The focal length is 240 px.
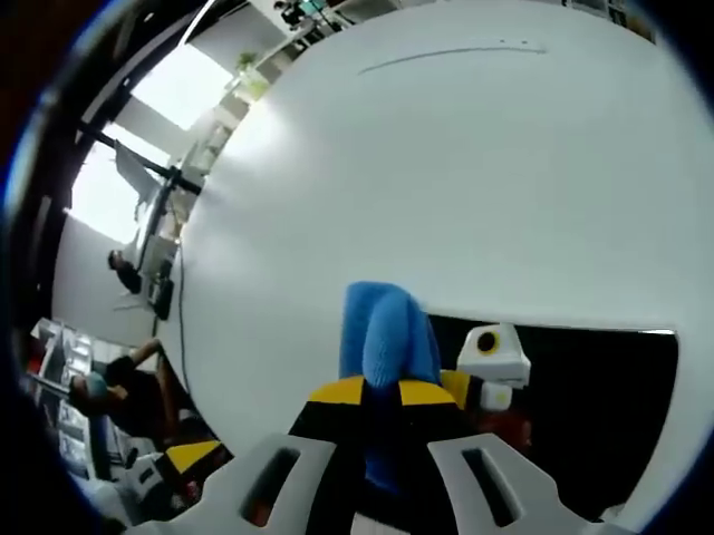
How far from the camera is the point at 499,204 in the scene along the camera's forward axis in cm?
13.5

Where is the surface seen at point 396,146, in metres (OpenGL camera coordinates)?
(0.024, 0.114, -0.191)

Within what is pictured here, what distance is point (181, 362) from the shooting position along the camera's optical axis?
0.964ft

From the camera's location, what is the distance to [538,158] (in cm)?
12.7

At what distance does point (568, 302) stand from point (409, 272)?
104mm

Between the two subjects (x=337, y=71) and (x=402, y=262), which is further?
(x=337, y=71)

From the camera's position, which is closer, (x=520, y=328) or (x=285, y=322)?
(x=520, y=328)

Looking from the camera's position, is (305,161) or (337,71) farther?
(337,71)

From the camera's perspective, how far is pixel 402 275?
15.4 cm

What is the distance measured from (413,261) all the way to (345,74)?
1.270 ft

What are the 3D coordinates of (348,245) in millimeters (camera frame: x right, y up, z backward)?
(-17, 21, -182)

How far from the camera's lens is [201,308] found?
286 millimetres

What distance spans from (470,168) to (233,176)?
41.3 cm

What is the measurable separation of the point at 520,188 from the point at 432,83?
18.0cm

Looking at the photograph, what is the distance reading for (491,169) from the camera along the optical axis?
0.144 m

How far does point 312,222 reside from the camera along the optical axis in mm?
209

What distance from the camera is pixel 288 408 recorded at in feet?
0.542

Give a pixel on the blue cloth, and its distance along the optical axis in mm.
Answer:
[385, 340], 111 mm
